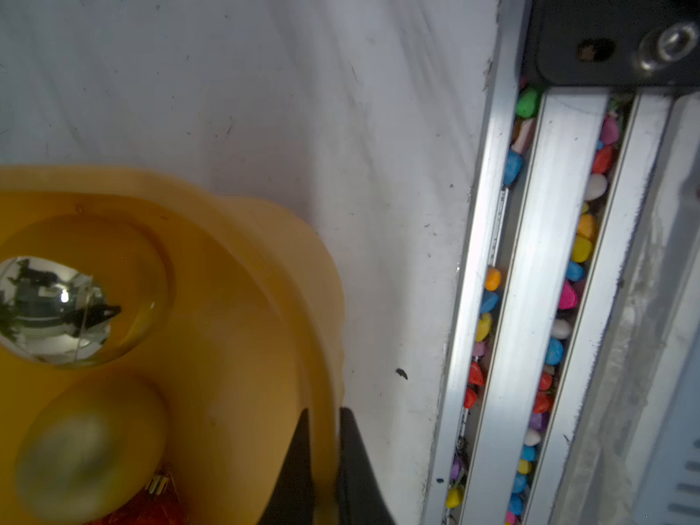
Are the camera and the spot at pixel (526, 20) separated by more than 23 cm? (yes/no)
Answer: no
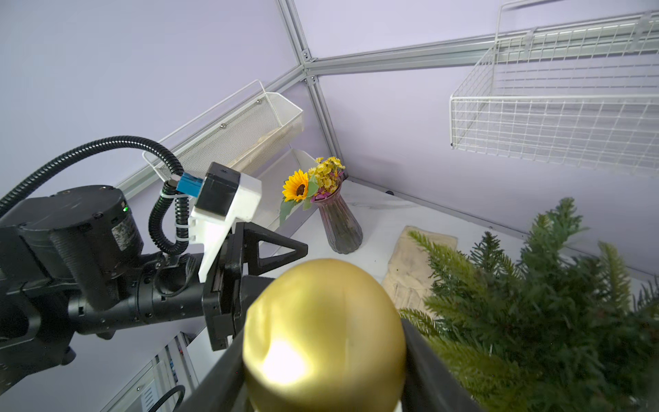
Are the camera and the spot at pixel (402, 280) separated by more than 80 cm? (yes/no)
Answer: no
